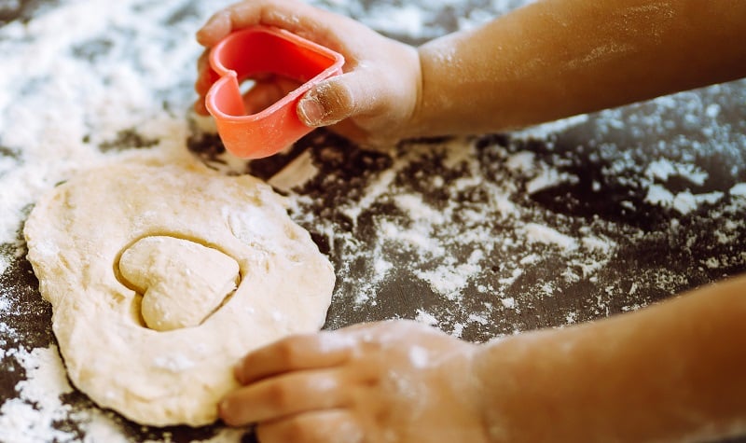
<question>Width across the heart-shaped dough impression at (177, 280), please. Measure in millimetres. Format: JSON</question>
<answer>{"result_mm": 52}</answer>
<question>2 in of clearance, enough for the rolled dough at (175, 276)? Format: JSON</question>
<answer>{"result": false}</answer>
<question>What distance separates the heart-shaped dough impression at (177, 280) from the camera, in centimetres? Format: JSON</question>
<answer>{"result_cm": 41.4}</answer>
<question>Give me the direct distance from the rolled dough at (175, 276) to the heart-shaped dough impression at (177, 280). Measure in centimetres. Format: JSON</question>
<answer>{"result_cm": 0.2}</answer>
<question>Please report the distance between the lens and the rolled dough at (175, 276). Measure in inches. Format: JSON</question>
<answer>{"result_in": 16.3}</answer>
